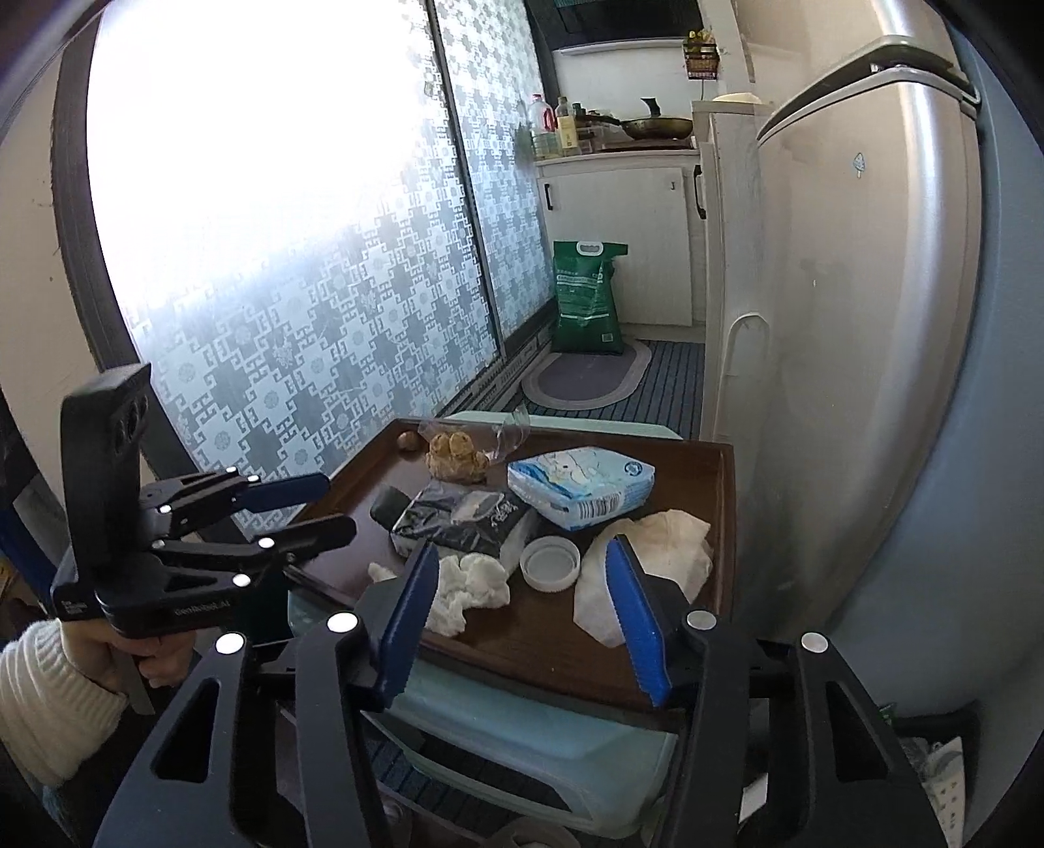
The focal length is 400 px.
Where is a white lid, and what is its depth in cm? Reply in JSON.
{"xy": [551, 562], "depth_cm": 20.2}
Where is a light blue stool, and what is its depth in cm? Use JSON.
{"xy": [522, 736], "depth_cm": 14.3}
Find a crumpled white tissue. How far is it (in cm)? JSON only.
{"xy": [469, 584], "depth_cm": 17.8}
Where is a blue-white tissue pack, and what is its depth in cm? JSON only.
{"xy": [581, 486], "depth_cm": 20.4}
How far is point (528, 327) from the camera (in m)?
1.413
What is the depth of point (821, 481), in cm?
17.1
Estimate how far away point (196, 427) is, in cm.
43.3
